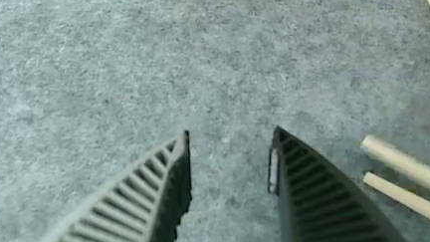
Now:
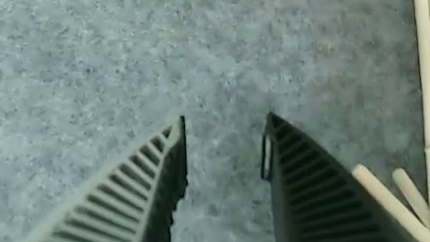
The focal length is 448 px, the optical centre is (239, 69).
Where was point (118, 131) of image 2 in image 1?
[138, 148]
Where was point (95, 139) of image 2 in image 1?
[118, 158]
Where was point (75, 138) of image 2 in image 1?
[101, 161]
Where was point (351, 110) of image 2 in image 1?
[348, 92]
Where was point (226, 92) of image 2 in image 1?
[230, 97]
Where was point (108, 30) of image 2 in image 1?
[120, 65]
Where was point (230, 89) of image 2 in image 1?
[233, 94]
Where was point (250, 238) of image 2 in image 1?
[273, 226]
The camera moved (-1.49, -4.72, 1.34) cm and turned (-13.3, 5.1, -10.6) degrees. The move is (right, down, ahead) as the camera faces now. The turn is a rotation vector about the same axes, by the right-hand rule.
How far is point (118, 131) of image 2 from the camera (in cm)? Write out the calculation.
In image 1: (138, 148)
Lens distortion: small
With the camera's turn undone = (138, 148) rotated by (13.3, -5.1, 10.6) degrees = (93, 20)
Disparity in y = 20 − 131 = -111 px
Pixels from centre = 20 − 69 = -49 px
Depth = (focal length × move down − pixels from centre × move ahead) / disparity = (448 × (-4.72) − (-49) × 1.34) / (-111) = (-2114.56 − (-65.66)) / (-111) = -2048.9 / (-111) = 18.5 cm
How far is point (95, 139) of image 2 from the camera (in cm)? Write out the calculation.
In image 1: (118, 158)
Lens distortion: small
With the camera's turn undone = (118, 158) rotated by (13.3, -5.1, 10.6) degrees = (71, 27)
Disparity in y = 27 − 139 = -112 px
Pixels from centre = 27 − 69 = -42 px
Depth = (focal length × move down − pixels from centre × move ahead) / disparity = (448 × (-4.72) − (-42) × 1.34) / (-112) = (-2114.56 − (-56.28)) / (-112) = -2058.28 / (-112) = 18.4 cm
